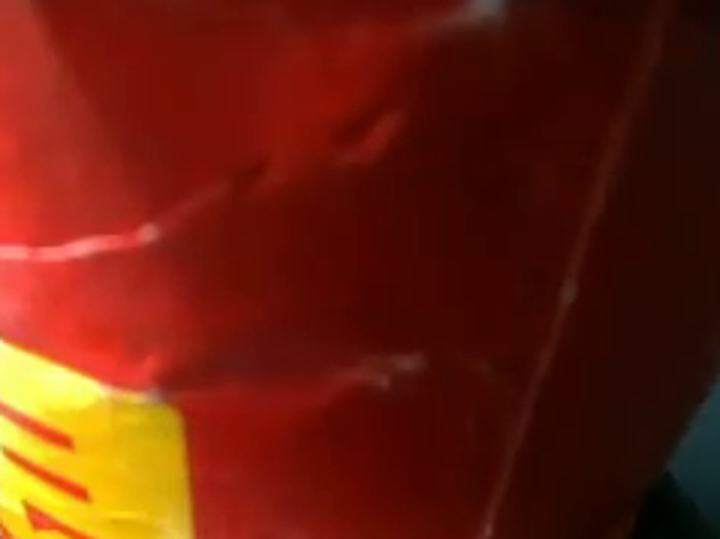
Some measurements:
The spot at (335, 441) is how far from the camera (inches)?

Depth: 2.1 in.

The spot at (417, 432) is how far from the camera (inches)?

Depth: 2.1 in.

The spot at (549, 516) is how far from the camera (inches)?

Depth: 2.6 in.

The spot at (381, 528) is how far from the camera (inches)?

Depth: 2.4 in.

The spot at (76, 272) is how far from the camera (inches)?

Depth: 1.8 in.

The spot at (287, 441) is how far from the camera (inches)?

Depth: 2.1 in.

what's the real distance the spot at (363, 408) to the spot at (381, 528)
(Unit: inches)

approx 0.5 in

